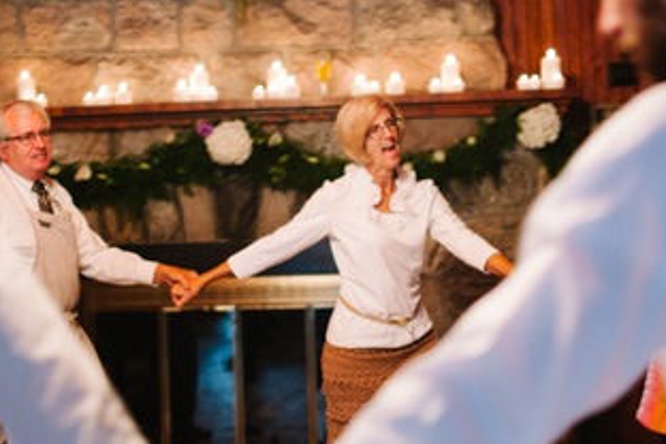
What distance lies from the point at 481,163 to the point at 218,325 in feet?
5.00

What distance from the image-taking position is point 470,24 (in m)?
4.95

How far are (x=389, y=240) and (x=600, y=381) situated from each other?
2.65 metres

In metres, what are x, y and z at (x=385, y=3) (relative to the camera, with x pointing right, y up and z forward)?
(0.26, 1.10, 4.96)

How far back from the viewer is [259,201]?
15.9 ft

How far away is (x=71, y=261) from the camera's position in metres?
3.83

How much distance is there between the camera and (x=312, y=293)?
186 inches

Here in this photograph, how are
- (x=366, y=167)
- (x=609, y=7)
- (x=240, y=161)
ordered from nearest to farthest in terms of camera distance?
1. (x=609, y=7)
2. (x=366, y=167)
3. (x=240, y=161)

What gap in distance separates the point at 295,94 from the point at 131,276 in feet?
4.10

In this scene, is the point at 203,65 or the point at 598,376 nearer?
the point at 598,376

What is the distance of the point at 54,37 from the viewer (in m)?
5.08

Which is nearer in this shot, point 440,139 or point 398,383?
point 398,383

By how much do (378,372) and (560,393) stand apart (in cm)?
265

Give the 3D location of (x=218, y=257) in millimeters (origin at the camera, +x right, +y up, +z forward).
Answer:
(-577, -178, 5062)

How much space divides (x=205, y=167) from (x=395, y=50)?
1.12 metres

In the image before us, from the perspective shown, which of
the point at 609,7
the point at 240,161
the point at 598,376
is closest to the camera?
the point at 598,376

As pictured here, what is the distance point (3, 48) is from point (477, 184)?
8.17 feet

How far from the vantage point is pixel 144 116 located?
480 cm

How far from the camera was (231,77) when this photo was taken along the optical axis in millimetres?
5046

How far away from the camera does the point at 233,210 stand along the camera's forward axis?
486cm

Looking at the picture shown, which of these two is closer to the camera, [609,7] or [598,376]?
[598,376]

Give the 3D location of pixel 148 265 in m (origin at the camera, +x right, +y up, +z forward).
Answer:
(-0.76, -0.18, 4.11)

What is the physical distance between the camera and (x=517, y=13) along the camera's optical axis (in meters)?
5.19
